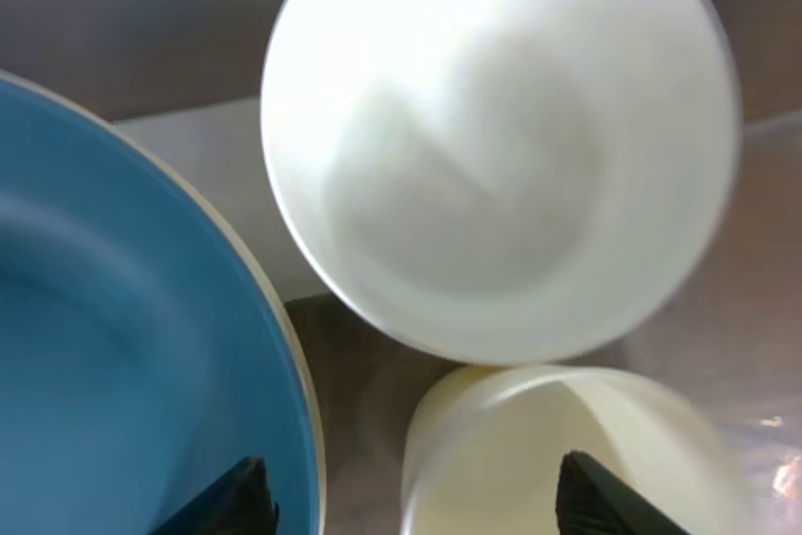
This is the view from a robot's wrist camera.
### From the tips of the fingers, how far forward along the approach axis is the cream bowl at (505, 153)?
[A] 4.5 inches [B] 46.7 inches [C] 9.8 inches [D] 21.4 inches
[A] 4.5 inches

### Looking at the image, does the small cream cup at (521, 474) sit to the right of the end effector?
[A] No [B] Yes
[B] Yes

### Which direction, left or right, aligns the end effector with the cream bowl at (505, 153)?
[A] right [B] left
[A] right

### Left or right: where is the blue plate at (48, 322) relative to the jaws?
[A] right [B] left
[B] left

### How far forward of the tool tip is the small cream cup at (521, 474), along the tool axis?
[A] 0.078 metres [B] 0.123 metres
[A] 0.078 metres

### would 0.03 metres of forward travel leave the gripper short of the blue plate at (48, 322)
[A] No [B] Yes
[B] Yes

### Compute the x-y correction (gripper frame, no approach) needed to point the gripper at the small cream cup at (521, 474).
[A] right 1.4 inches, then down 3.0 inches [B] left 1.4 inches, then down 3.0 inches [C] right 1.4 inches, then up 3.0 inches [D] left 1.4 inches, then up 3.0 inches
[A] right 1.4 inches, then down 3.0 inches

